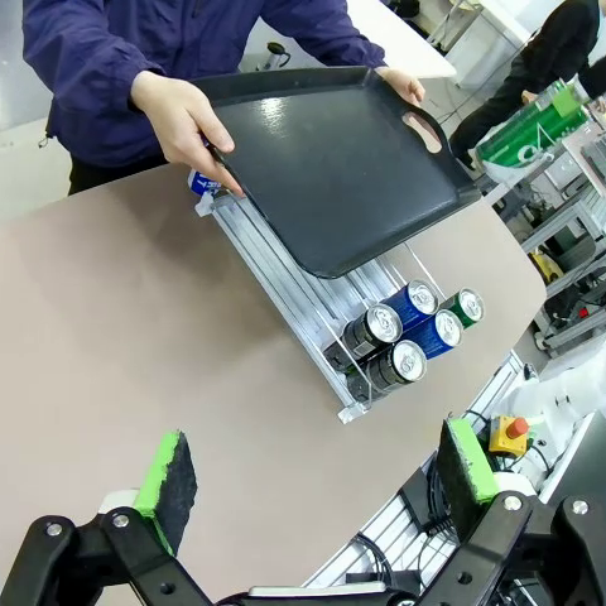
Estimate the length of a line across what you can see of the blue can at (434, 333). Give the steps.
Actual size ≈ 4.6 cm
Opposite edges: (426, 321), (445, 351)
Apparent size = sqrt((445 - 426)^2 + (351 - 321)^2) = 36 px
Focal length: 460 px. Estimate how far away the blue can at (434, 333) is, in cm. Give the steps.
Depth = focal length * actual size / apparent size = 460 * 4.6 / 36 = 58.8 cm
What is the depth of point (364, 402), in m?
0.612
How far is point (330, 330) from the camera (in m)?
0.647
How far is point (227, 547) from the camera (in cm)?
47.9
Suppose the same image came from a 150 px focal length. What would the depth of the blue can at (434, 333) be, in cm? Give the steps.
Depth = focal length * actual size / apparent size = 150 * 4.6 / 36 = 19.2 cm
